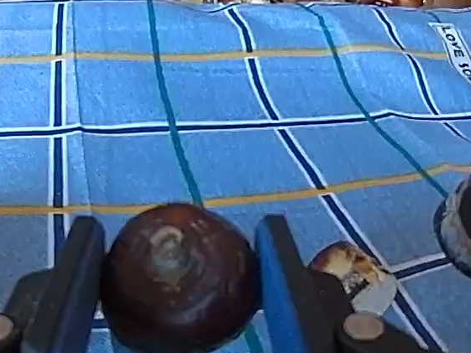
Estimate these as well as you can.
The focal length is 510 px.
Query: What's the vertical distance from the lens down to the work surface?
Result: 17.3 cm
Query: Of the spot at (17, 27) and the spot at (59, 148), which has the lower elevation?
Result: the spot at (59, 148)
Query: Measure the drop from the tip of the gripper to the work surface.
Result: 8.4 cm
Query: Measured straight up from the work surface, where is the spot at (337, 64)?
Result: 2.3 cm
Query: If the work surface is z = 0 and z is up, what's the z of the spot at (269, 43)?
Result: 3.4 cm
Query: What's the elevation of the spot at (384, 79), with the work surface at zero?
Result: 1.6 cm
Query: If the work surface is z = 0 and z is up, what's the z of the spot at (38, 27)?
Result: 4.0 cm
